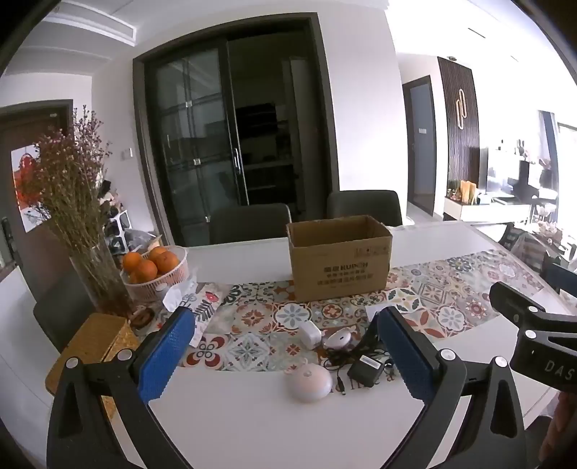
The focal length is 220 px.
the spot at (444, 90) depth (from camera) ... 1.7 metres.
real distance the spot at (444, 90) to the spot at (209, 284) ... 3.2 metres.
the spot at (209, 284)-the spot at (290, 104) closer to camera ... The spot at (209, 284).
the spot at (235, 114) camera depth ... 1.5 metres.
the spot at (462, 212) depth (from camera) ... 2.0 metres.
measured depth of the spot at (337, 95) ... 1.3 metres.
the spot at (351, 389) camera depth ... 0.3 metres.
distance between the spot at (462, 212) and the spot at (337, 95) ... 2.0 metres.
